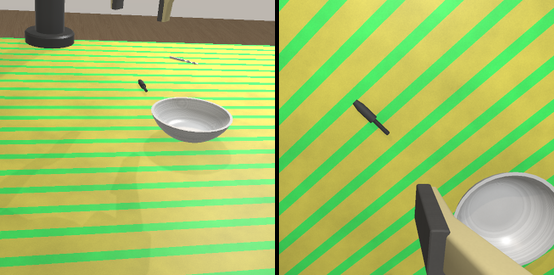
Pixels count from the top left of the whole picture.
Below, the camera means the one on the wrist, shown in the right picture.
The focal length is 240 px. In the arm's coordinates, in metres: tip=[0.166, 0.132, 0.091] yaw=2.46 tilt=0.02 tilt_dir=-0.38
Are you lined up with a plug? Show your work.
Plug: pixel (369, 115)
Where the gripper would land: (366, 137)
Gap right in the image ≈ 0.003 m
Gap up in the image ≈ 0.022 m
Image right, in the arm's axes = (cos(yaw), sin(yaw)) = (cos(2.46), sin(2.46)) = (-0.777, 0.630)
Image up, in the arm's axes = (-sin(yaw), cos(yaw)) = (-0.630, -0.777)
Move = gap right × image right + gap up × image up = 0.003 × (-0.777, 0.630) + 0.022 × (-0.630, -0.777) = (-0.016, -0.015) m
Target = tip + move = (0.166, 0.132) + (-0.016, -0.015) = (0.150, 0.117) m
Length of the move = √((-0.016)² + (-0.015)²) = 0.022 m
Lined up (within 0.02 m)? 0.022 ≥ 0.02, so no
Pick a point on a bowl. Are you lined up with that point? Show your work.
Bowl: pixel (514, 214)
Where the gripper would land: (366, 137)
Gap right in the image ≈ 0.143 m
Gap up in the image ≈ -0.073 m
Image right, in the arm's axes = (cos(yaw), sin(yaw)) = (cos(2.46), sin(2.46)) = (-0.777, 0.630)
Image up, in the arm's axes = (-sin(yaw), cos(yaw)) = (-0.630, -0.777)
Move = gap right × image right + gap up × image up = 0.143 × (-0.777, 0.630) + (-0.073) × (-0.630, -0.777) = (-0.065, 0.147) m
Target = tip + move = (0.166, 0.132) + (-0.065, 0.147) = (0.101, 0.279) m
Length of the move = √((-0.065)² + 0.147²) = 0.161 m
Lined up (within 0.02 m)? 0.161 ≥ 0.02, so no
